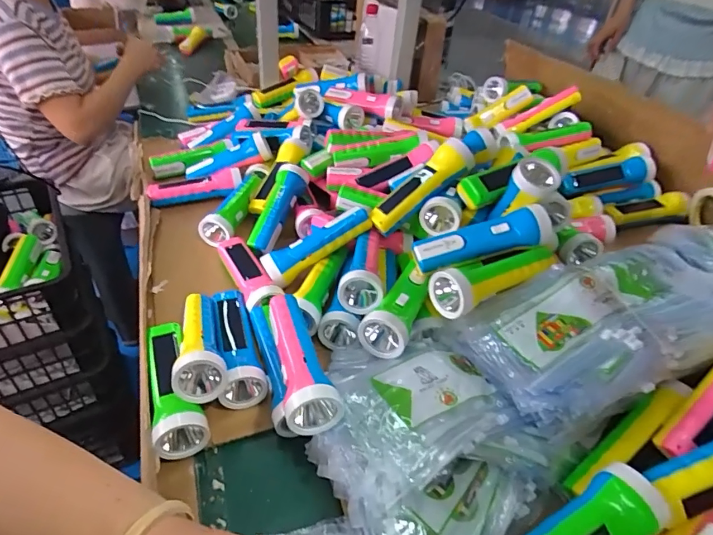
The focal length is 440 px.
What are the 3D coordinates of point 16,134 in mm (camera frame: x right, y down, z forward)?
(-815, -319, 1001)

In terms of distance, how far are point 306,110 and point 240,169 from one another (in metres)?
0.18

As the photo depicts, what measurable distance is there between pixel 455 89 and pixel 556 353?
96.5cm

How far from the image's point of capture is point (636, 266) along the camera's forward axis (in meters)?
0.52

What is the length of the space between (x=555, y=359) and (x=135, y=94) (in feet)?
5.23

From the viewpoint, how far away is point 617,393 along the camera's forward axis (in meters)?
0.42

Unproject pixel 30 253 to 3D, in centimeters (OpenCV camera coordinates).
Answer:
(-64.9, -2.7, 83.4)

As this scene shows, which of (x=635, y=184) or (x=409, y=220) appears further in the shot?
(x=635, y=184)

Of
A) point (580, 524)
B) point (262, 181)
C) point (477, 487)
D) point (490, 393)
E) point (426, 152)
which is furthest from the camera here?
point (262, 181)

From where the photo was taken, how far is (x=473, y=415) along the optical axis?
0.41 m

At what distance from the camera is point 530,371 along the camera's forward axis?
0.45 m

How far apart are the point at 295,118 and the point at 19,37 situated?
599 mm

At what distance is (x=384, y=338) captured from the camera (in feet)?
1.64

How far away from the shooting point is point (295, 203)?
0.74 meters

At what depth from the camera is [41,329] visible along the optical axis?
30.76 inches

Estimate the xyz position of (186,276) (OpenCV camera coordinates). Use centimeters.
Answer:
(-33.8, 1.7, 84.9)

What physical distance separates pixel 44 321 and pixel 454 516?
782 millimetres

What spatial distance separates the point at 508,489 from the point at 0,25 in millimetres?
1183

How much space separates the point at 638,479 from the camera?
377mm

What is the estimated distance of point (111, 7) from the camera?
163.1 centimetres

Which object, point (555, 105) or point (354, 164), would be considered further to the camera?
point (555, 105)

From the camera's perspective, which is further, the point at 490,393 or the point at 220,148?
the point at 220,148

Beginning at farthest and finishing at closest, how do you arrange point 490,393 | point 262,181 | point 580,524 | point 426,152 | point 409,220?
point 262,181
point 426,152
point 409,220
point 490,393
point 580,524
